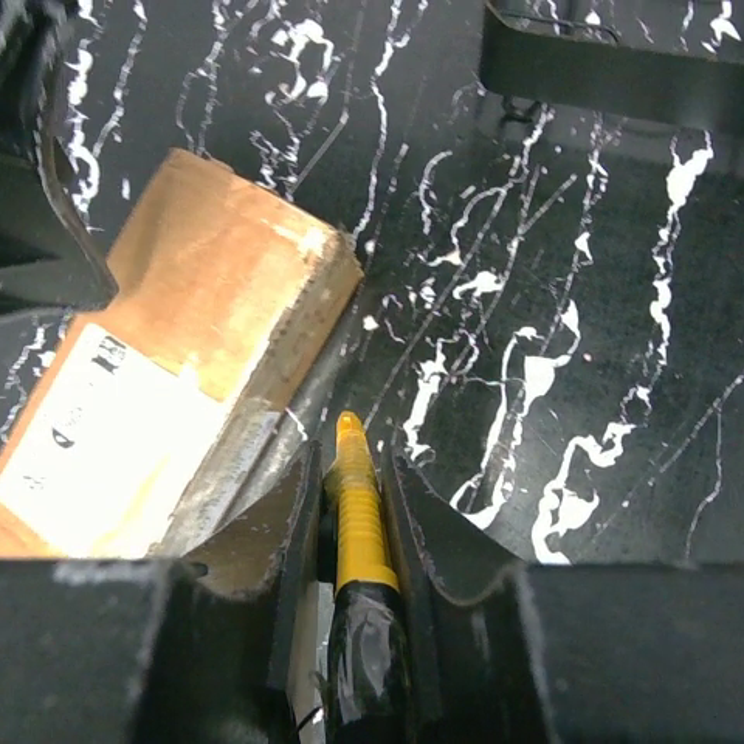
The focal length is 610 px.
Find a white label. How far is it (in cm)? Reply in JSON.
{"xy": [113, 414], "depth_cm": 22.0}
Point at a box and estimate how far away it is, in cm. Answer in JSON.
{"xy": [148, 419], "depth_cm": 21.8}
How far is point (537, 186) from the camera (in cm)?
27.8
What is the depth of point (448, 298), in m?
0.281
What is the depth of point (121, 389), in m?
0.220
